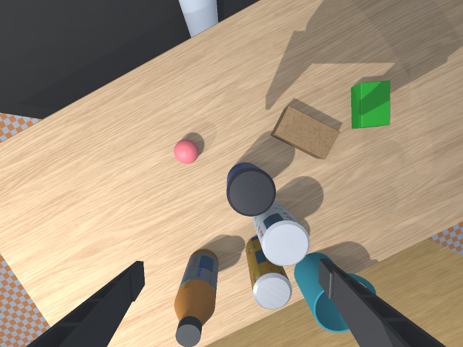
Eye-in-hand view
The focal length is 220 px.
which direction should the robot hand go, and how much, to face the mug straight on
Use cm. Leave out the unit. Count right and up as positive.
(+13.0, -15.1)
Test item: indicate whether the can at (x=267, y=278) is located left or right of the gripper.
right
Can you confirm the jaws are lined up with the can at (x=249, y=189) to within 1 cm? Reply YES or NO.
NO
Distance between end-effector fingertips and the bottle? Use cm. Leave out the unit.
20.2
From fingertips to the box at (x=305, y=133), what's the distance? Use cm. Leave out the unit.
29.1
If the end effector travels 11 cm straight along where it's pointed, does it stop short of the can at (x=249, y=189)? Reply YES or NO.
YES
